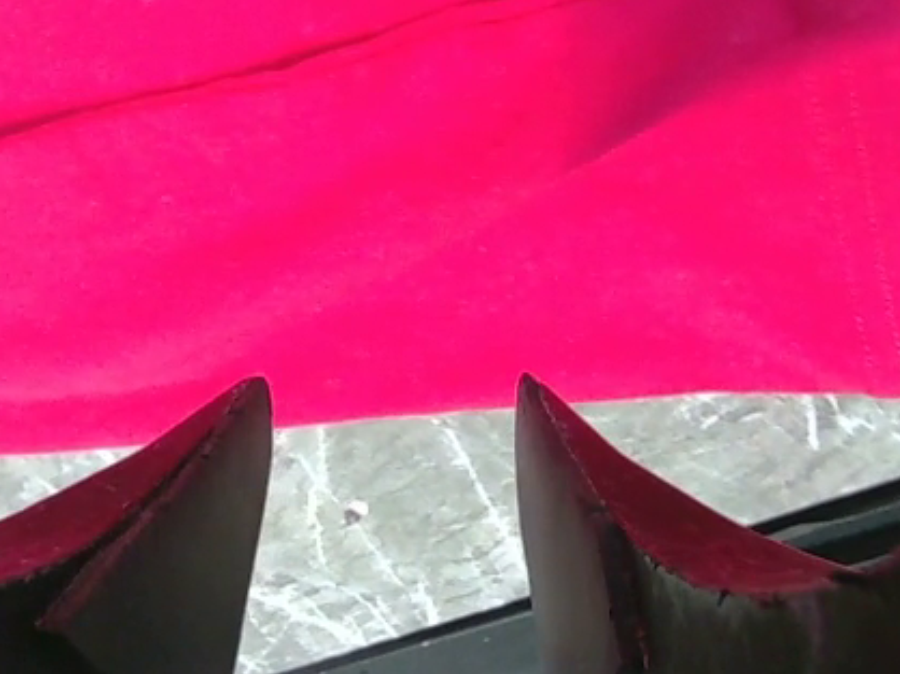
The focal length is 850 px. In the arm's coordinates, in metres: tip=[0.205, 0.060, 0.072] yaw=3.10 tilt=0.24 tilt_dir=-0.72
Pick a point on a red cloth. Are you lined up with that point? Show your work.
Red cloth: at (132, 100)
Where the gripper would land: (448, 201)
Gap right in the image ≈ -0.073 m
Gap up in the image ≈ 0.019 m
Image right, in the arm's axes = (cos(yaw), sin(yaw)) = (cos(3.10), sin(3.10)) = (-0.999, 0.042)
Image up, in the arm's axes = (-sin(yaw), cos(yaw)) = (-0.042, -0.999)
Move = gap right * image right + gap up * image up = -0.073 * (-0.999, 0.042) + 0.019 * (-0.042, -0.999) = (0.072, -0.022) m
Target = tip + move = (0.205, 0.060) + (0.072, -0.022) = (0.277, 0.038) m
Length of the move = sqrt(0.072^2 + (-0.022)^2) = 0.075 m
Lined up (within 0.02 m)? 0.075 >= 0.02, so no
